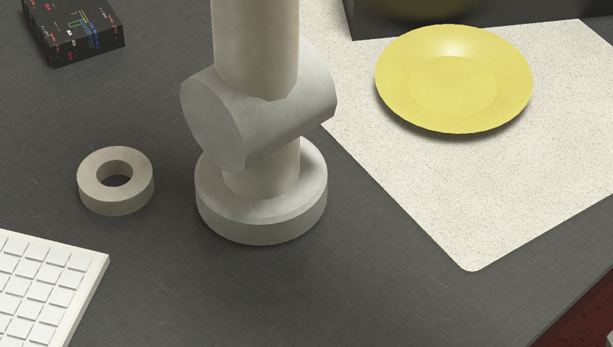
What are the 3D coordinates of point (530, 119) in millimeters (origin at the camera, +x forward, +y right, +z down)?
(1292, 204, -49)

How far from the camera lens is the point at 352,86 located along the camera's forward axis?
52.02 inches

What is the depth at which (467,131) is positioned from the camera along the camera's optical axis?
126.1 cm

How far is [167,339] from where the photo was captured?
112.9 centimetres

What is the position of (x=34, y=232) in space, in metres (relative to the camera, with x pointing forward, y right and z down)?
(1.205, -0.232, 0.050)

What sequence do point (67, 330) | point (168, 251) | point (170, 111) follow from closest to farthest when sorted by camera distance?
point (67, 330)
point (168, 251)
point (170, 111)

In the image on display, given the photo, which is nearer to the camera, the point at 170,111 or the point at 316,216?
the point at 316,216

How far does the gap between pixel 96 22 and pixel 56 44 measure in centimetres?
4.7

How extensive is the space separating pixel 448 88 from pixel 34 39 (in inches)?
15.84

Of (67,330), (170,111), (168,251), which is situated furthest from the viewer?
(170,111)

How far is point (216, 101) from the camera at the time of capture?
1093 millimetres

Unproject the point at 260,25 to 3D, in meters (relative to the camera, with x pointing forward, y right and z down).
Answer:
(1.041, -0.034, -0.109)

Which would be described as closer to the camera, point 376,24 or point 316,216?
point 316,216

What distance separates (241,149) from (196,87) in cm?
6.2

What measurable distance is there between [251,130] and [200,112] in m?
0.056

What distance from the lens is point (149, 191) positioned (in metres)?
1.223

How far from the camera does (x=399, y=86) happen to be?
130.8cm

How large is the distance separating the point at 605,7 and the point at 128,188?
0.506 m

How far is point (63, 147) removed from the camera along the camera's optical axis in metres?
1.272

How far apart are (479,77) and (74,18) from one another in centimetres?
38.8

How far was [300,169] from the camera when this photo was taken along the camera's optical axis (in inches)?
47.49

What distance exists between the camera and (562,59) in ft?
4.416

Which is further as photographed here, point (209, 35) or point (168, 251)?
point (209, 35)
